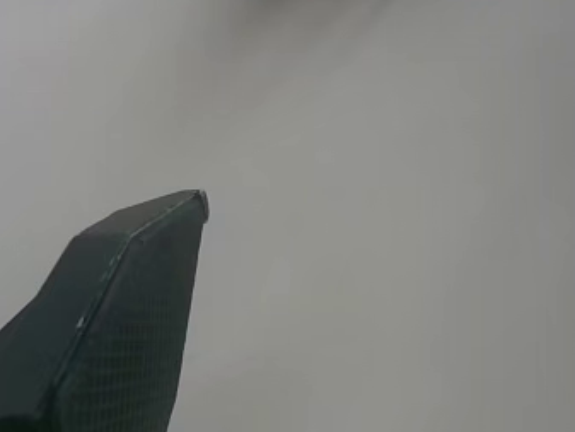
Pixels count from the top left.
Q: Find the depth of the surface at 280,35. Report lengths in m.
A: I'd say 0.326m.
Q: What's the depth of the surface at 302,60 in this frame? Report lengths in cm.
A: I'd say 31.5cm.
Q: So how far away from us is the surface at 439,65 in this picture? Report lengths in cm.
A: Roughly 29.9cm from the viewpoint.
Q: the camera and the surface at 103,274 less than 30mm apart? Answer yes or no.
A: No
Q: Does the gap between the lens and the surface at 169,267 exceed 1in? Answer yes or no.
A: Yes
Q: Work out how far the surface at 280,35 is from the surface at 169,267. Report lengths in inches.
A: 10.1in
